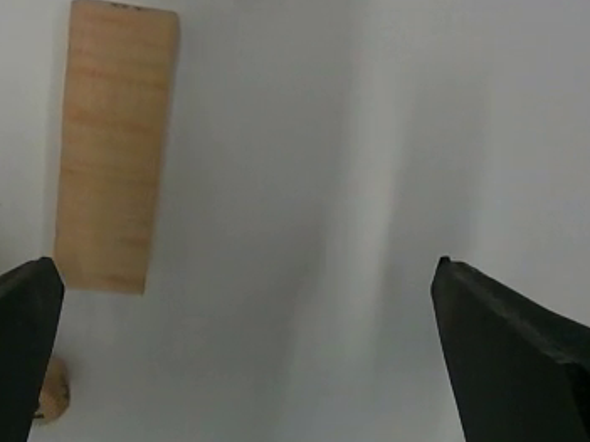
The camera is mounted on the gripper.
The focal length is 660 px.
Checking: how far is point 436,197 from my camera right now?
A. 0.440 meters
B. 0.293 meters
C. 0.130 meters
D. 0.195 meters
D. 0.195 meters

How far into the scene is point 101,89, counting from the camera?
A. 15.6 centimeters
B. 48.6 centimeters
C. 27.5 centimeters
A. 15.6 centimeters

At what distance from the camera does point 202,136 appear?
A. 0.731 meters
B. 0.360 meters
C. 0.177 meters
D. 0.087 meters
C. 0.177 meters

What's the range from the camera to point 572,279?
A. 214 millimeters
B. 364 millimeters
A. 214 millimeters

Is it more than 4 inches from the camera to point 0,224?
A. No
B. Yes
B. Yes

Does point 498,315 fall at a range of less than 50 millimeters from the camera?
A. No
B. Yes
A. No

